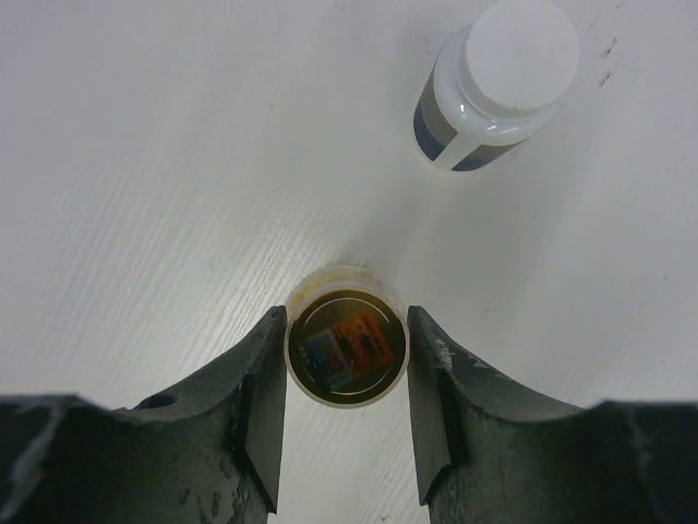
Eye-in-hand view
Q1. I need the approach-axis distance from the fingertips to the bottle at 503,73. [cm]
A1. About 5.8 centimeters.

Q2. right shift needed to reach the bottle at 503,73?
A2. Yes.

